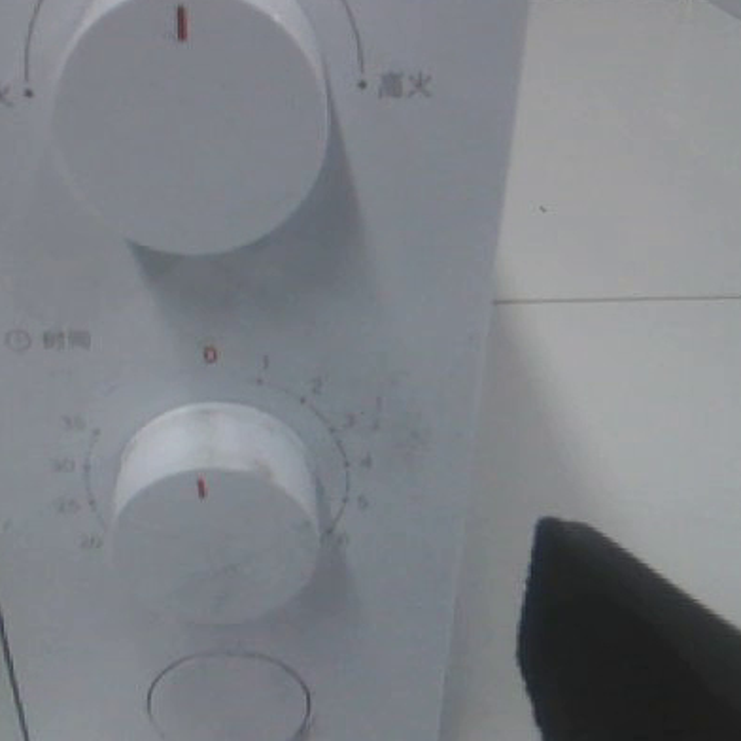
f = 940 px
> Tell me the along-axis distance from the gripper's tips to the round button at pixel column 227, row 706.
The along-axis distance from the fingertips to the round button at pixel column 227, row 706 works out to 62mm.
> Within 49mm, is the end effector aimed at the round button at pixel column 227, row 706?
no
